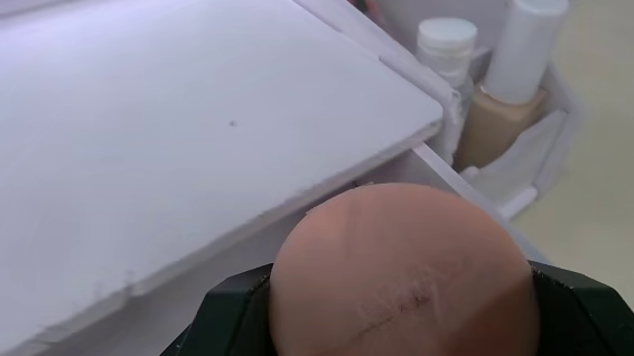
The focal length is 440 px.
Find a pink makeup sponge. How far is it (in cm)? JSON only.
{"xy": [402, 309], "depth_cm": 8.0}
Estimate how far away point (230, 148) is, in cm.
12.3
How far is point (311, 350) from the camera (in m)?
0.078
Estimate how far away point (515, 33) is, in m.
0.194
